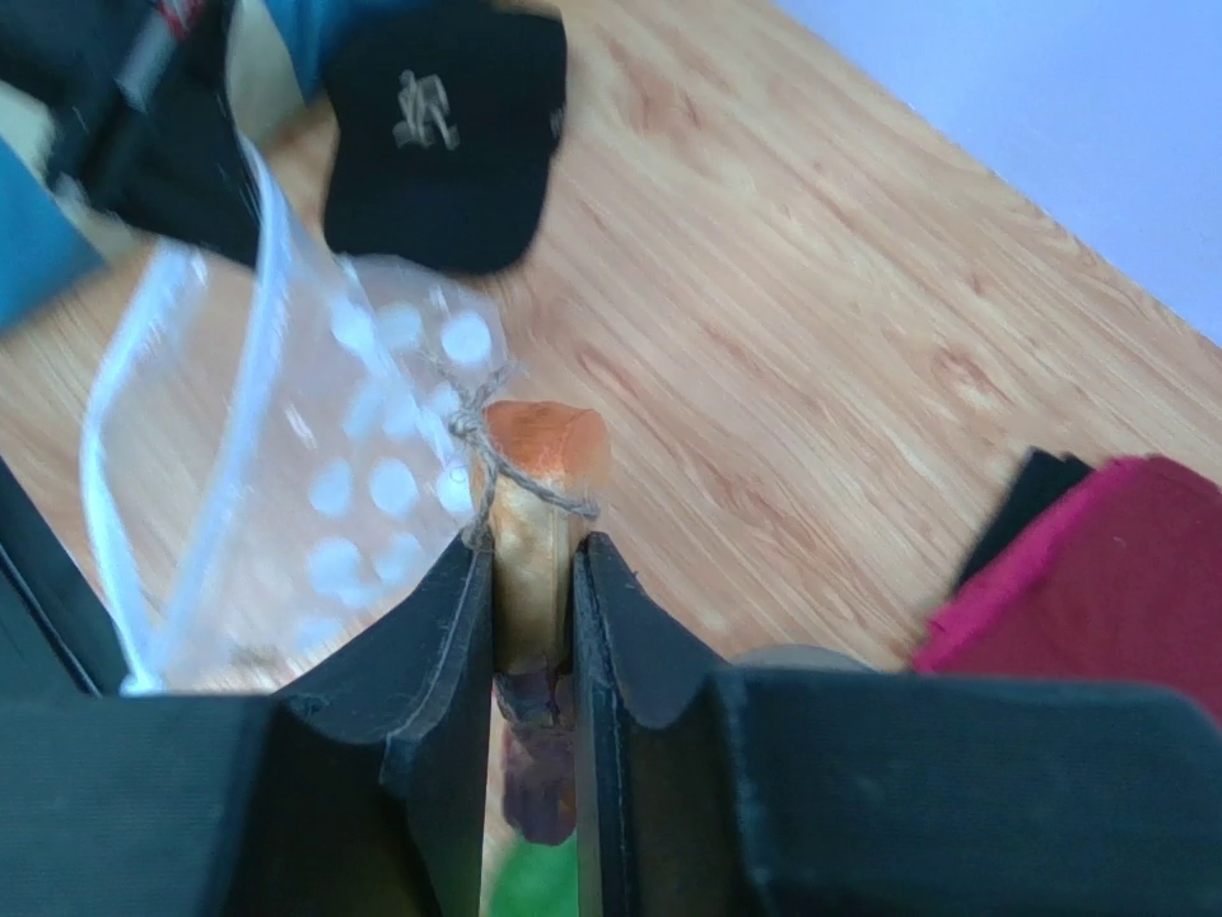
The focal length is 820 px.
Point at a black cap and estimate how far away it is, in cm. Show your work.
Location: (446, 78)
Edge pixels: (340, 138), (559, 138)
Apparent size = 559 - 340 = 219 px
Physical size ≈ 16.7 cm
Distance from the camera = focal length * physical size / apparent size = 820 * 16.7 / 219 = 62.5 cm
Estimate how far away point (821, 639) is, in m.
0.526
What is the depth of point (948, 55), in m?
0.609
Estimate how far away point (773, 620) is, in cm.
53.0
